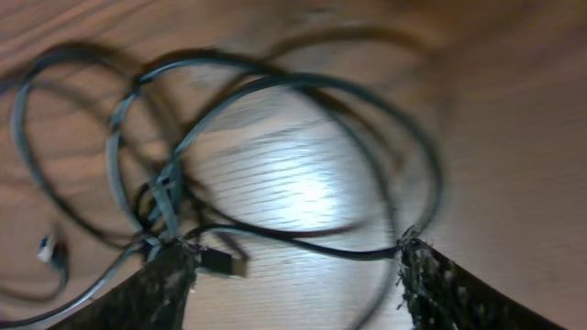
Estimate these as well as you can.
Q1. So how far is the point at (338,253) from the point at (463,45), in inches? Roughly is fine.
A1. I'd say 5 in.

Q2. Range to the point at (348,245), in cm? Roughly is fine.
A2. I'd estimate 18 cm.

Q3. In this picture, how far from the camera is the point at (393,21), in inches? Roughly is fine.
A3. Maybe 5 in.

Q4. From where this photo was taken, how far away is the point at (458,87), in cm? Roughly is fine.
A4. I'd say 12 cm.

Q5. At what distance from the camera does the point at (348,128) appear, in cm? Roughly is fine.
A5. Approximately 14 cm.

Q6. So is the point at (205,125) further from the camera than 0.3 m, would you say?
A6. No.

